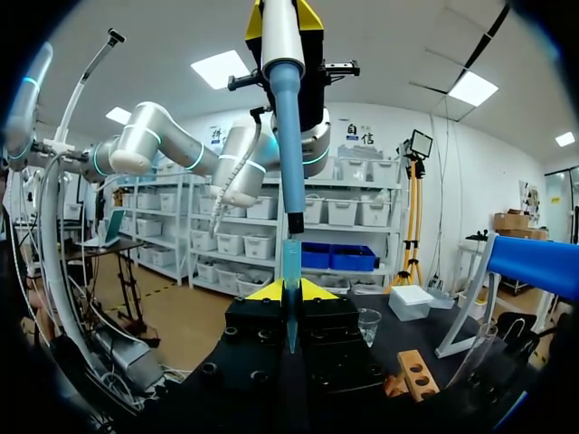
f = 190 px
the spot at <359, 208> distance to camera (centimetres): 172.5
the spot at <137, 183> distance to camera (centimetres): 232.5
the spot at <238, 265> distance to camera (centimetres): 223.6
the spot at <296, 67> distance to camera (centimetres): 8.3
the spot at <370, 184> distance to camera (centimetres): 168.8
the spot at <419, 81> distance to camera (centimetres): 148.3
